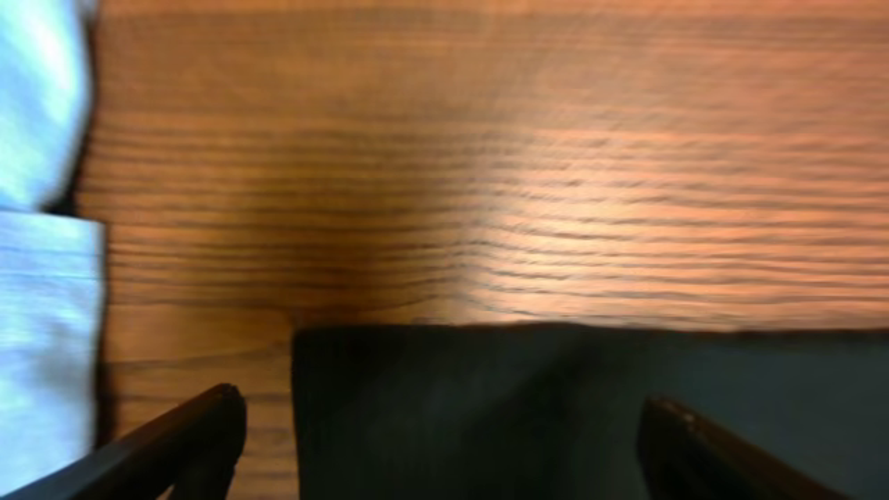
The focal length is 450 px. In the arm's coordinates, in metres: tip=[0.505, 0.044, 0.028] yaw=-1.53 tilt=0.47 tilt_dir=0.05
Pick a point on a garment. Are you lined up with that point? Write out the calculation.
Garment: at (50, 243)
Spot straight below the gripper: (443, 367)
Gap right in the picture ~ -0.104 m
Gap up in the picture ~ 0.034 m
Picture right, in the arm's axes = (cos(yaw), sin(yaw)) = (cos(-1.53), sin(-1.53)) = (0.041, -0.999)
Picture up, in the arm's axes = (-sin(yaw), cos(yaw)) = (0.999, 0.041)
Move = gap right * picture right + gap up * picture up = -0.104 * (0.041, -0.999) + 0.034 * (0.999, 0.041) = (0.030, 0.105) m
Goal = tip + move = (0.505, 0.044) + (0.030, 0.105) = (0.535, 0.149) m
Length of the move = sqrt(0.030**2 + 0.105**2) = 0.109 m
Lined up (within 0.02 m)? 0.109 >= 0.02, so no
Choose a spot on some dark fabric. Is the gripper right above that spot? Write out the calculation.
Dark fabric: at (479, 411)
Spot straight below the gripper: (443, 367)
Gap right in the picture ~ 0.011 m
Gap up in the picture ~ -0.013 m
Picture right, in the arm's axes = (cos(yaw), sin(yaw)) = (cos(-1.53), sin(-1.53)) = (0.041, -0.999)
Picture up, in the arm's axes = (-sin(yaw), cos(yaw)) = (0.999, 0.041)
Move = gap right * picture right + gap up * picture up = 0.011 * (0.041, -0.999) + (-0.013) * (0.999, 0.041) = (-0.013, -0.012) m
Goal = tip + move = (0.505, 0.044) + (-0.013, -0.012) = (0.492, 0.032) m
Length of the move = sqrt((-0.013)**2 + (-0.012)**2) = 0.018 m
Lined up (within 0.02 m)? 0.018 < 0.02, so yes
